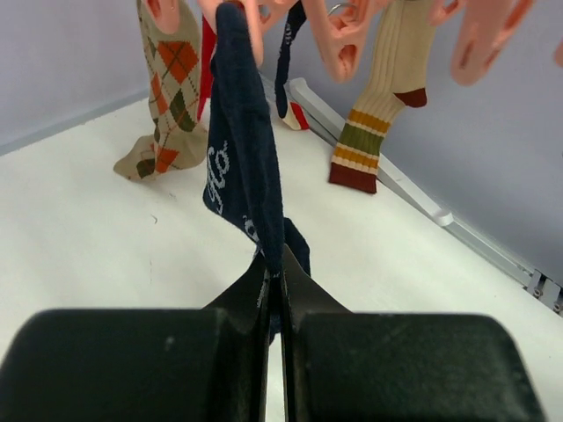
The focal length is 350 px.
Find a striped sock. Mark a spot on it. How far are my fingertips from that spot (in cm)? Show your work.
Where the fingertips would meet: pixel (274, 255), depth ≈ 14.9 cm
Striped sock: pixel (405, 35), depth ≈ 39.1 cm
Forward = object depth - fingertip depth = 39.1 - 14.9 = 24.2 cm
Right of the fingertips ≈ 14.5 cm
Down from the fingertips ≈ -22.1 cm
Total distance = √(forward² + right² + down²) = √(24.2² + 14.5² + (-22.1)²) = 35.8 cm
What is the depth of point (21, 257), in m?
0.364
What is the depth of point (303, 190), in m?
0.494
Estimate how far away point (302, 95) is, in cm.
62.1
